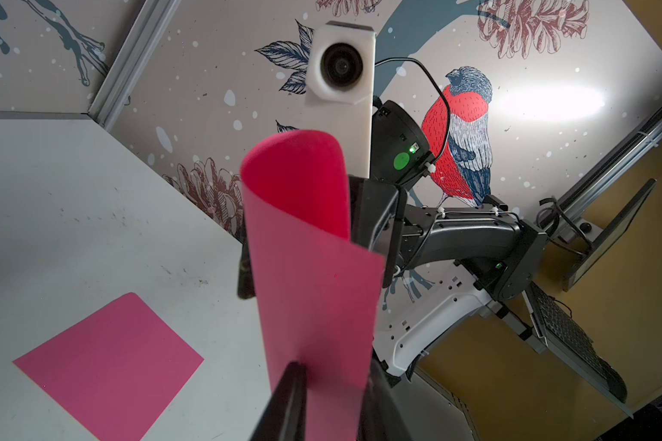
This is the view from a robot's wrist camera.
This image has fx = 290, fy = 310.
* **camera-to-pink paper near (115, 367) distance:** 35cm
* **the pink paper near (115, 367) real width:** 14cm
